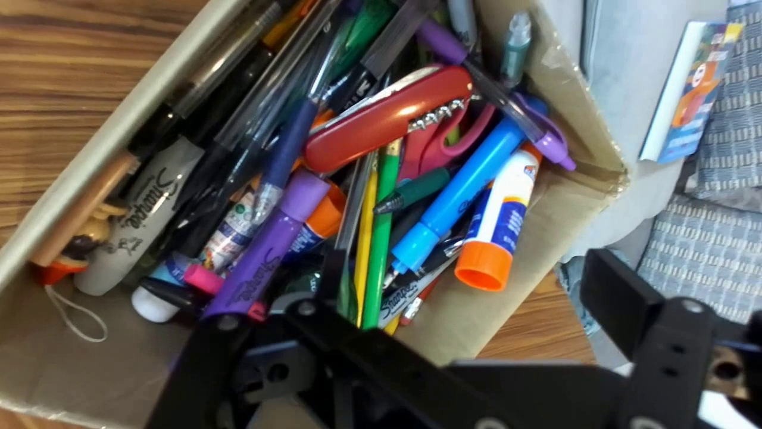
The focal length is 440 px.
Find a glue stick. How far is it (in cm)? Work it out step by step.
Position in the image: (500, 214)
Edge pixels: (477, 289), (516, 151)
Size in pixels = √((516 - 477)² + (289 - 151)²) = 143 px
Real size ≈ 7.9 cm
Distance from the camera = focal length · real size / size in pixels = 440 · 7.9 / 143 = 24.3 cm
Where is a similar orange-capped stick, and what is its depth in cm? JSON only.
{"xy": [324, 214], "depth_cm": 21.1}
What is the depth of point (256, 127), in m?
0.17
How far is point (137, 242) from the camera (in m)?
0.19
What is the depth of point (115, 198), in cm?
17.7
